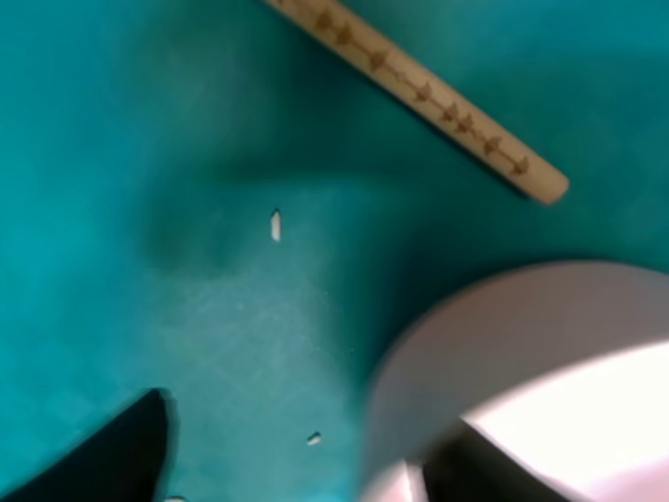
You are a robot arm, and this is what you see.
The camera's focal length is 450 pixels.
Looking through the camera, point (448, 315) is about 11.6 cm away.
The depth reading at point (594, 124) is 10.3 cm.
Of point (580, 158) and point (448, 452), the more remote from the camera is point (580, 158).
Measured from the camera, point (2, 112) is 9.4 cm away.
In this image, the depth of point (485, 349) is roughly 8.7 cm.
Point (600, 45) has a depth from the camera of 9.6 cm.
